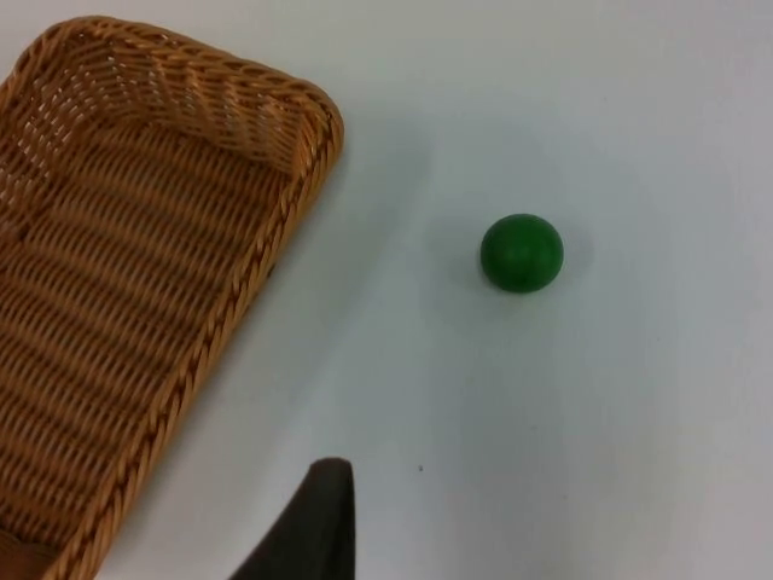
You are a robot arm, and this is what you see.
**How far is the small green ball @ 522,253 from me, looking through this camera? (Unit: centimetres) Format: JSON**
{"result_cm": 38.2}

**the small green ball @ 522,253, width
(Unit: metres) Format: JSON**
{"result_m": 0.043}

